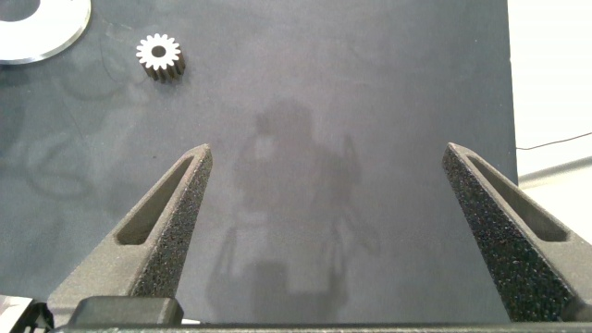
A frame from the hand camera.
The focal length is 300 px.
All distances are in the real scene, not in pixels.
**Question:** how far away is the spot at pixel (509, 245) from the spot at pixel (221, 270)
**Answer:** Somewhere around 250 mm.

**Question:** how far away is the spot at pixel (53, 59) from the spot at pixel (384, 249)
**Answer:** Somewhere around 399 mm.

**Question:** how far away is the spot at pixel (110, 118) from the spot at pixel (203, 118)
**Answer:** Somewhere around 91 mm.

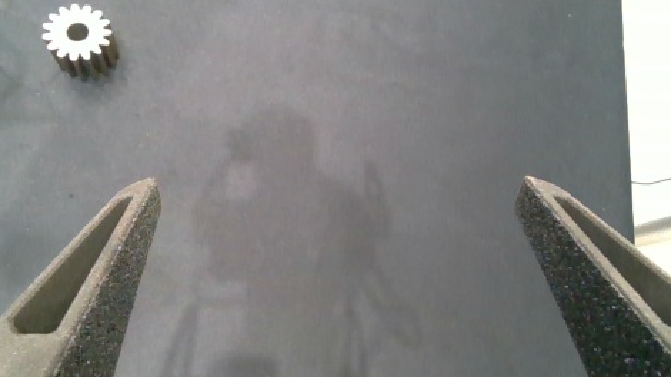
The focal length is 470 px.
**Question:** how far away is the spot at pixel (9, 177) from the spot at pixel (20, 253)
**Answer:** Somewhere around 51 mm.

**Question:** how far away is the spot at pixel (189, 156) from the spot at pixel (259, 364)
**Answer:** Somewhere around 146 mm.

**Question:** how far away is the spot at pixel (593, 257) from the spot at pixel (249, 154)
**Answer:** Somewhere around 256 mm.

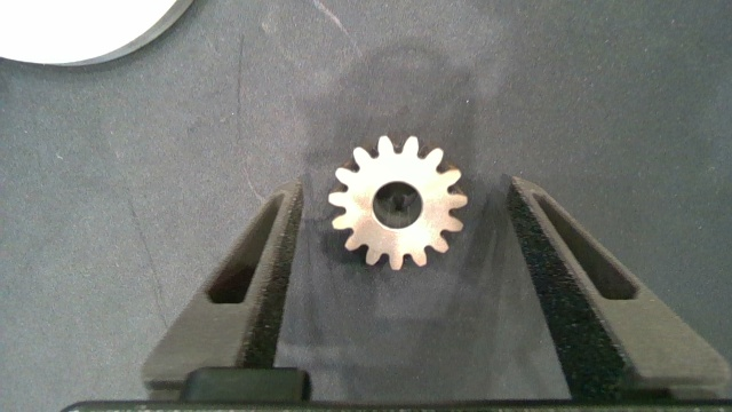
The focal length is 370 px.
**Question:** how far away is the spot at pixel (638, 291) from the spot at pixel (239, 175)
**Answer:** Somewhere around 127 mm.

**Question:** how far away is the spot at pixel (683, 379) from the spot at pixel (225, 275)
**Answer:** Somewhere around 90 mm.

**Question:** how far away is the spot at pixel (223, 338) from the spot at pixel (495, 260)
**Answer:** Somewhere around 104 mm.

